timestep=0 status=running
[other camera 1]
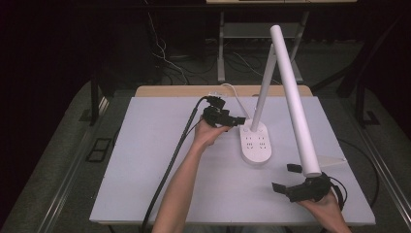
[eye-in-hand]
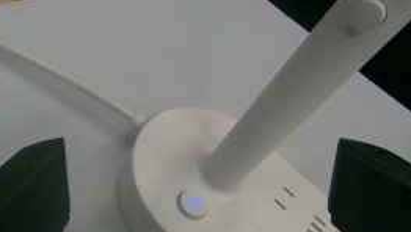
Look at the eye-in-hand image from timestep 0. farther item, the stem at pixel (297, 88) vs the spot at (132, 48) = the spot at (132, 48)
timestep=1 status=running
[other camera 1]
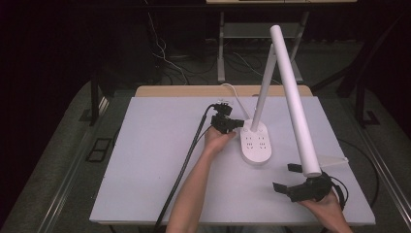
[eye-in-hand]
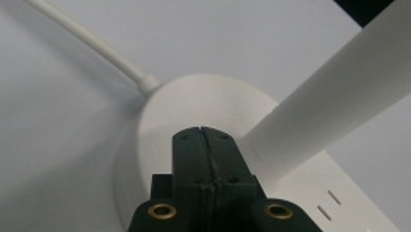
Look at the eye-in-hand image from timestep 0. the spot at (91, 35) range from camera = 10.4 in
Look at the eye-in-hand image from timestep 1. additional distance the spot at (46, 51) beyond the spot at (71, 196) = 1.3 in
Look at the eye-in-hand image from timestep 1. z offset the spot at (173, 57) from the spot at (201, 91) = 2.1 in
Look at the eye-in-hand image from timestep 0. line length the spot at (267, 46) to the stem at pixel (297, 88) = 9.8 in
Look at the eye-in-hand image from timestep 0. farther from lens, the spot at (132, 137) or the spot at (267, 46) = the spot at (267, 46)
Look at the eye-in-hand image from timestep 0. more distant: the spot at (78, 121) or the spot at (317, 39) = the spot at (78, 121)
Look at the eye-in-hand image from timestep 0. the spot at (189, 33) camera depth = 12.8 in
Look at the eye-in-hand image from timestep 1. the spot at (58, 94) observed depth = 6.0 in
